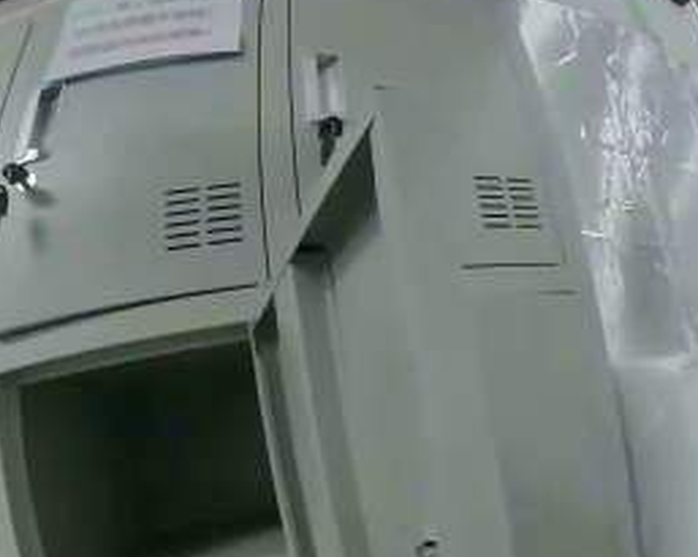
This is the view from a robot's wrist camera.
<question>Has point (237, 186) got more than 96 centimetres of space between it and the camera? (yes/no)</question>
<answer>No.</answer>
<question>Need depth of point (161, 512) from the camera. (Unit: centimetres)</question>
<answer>~62.6 centimetres.</answer>
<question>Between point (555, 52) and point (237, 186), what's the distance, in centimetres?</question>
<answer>~53.7 centimetres.</answer>
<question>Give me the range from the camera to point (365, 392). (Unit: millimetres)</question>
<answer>~183 millimetres.</answer>
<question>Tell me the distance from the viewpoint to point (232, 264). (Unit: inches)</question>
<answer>~14.7 inches.</answer>
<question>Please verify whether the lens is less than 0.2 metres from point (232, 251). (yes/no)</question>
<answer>No.</answer>
